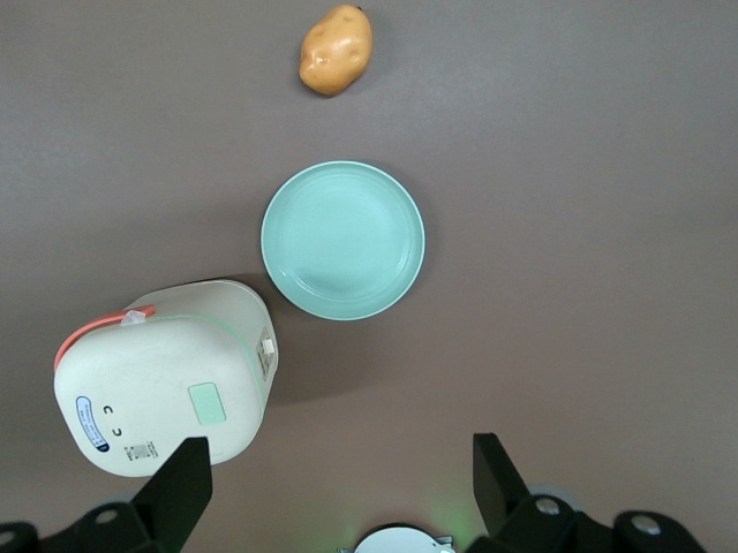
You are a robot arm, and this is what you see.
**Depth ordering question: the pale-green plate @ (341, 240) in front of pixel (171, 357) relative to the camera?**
No

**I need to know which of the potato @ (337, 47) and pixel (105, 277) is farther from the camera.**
Pixel (105, 277)

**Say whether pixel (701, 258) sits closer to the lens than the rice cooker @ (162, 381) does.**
No

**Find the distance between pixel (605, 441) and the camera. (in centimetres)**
Around 67.1 centimetres

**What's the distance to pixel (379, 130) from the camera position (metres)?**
Around 0.530 metres

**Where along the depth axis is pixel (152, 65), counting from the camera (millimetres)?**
Around 503 millimetres

